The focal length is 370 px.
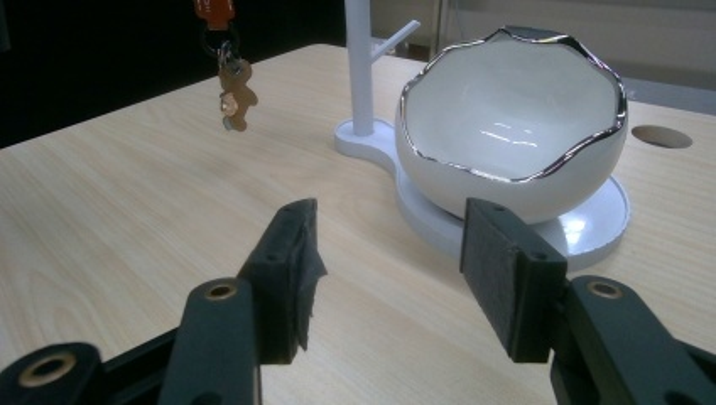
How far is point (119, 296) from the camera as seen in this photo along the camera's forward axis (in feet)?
0.756

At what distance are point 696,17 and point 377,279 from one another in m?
1.683

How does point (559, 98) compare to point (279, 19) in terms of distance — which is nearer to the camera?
point (559, 98)

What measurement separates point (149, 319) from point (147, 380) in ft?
0.598

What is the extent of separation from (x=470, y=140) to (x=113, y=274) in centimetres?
26.9

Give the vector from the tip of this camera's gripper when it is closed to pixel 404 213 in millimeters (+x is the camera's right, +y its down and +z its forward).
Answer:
(26, 2, 161)

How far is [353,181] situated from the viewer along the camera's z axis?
0.320m

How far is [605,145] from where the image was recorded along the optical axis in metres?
0.186

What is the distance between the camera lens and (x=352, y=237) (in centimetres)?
26.4

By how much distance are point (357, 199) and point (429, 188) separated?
0.087 m

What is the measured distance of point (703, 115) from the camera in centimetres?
39.1

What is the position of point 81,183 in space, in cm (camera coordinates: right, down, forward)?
(-25.3, -1.8, 33.4)

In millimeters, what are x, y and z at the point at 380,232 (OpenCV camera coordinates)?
(17, 22, 267)

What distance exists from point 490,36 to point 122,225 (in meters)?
0.306

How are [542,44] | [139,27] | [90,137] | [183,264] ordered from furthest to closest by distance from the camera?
1. [139,27]
2. [90,137]
3. [183,264]
4. [542,44]

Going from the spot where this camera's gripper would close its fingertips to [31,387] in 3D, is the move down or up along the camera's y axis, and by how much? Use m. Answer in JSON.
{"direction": "down", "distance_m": 0.018}

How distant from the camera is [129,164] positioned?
0.358 metres

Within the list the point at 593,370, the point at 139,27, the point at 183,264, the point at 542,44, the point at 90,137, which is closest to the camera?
the point at 593,370

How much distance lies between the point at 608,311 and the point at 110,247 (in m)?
0.303

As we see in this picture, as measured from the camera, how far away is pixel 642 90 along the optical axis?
159.5cm

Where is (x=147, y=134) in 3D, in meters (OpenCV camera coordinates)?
(-0.235, -0.076, 0.410)

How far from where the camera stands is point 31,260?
25.8 cm

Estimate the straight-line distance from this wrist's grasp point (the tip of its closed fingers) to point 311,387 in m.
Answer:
0.113

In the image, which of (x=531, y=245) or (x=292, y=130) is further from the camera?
(x=292, y=130)

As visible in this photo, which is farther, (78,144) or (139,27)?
(139,27)

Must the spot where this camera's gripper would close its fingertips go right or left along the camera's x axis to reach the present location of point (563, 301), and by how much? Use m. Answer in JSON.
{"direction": "right", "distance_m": 0.031}

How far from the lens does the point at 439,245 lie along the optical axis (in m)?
0.248
